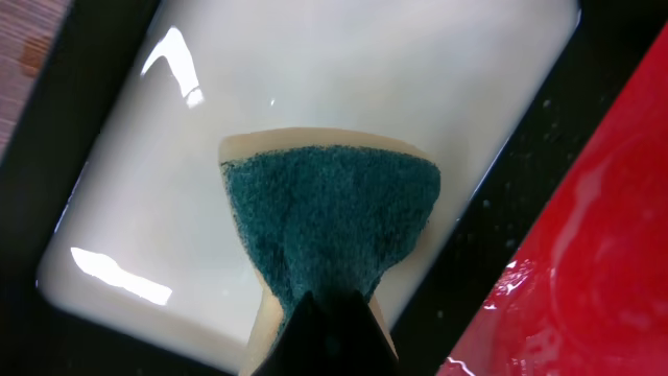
The spot at (591, 161) has a depth from the camera of 18.5 cm.
From where the picture was taken, the spot at (150, 286) is about 16.6 cm away.
The spot at (170, 253) is at a depth of 16.4 cm.
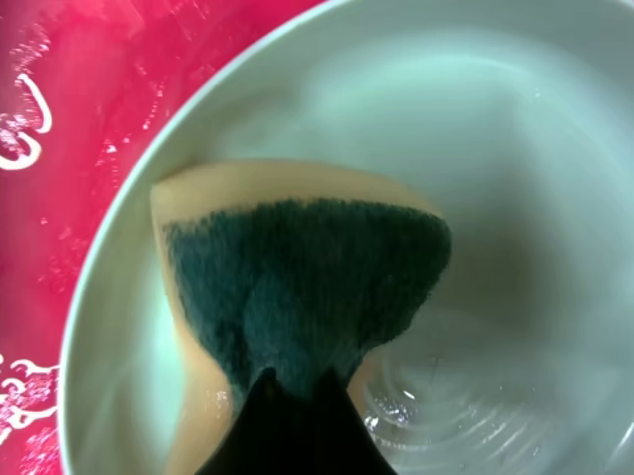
The spot at (62, 123) has a depth from the camera of 8.8 cm.
From where the picture was taken, the spot at (130, 238) is about 9.3 cm away.
The spot at (612, 246) is at a depth of 12.6 cm.
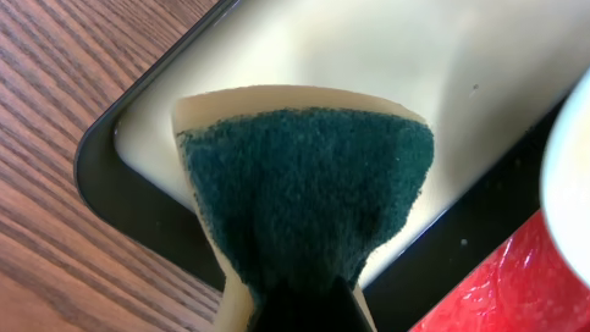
The spot at (155, 319) has a depth from the camera of 21.4 cm.
From where the picture was taken, the spot at (15, 258) is about 18.0 cm away.
The spot at (235, 66) is at a depth of 17.0 cm.
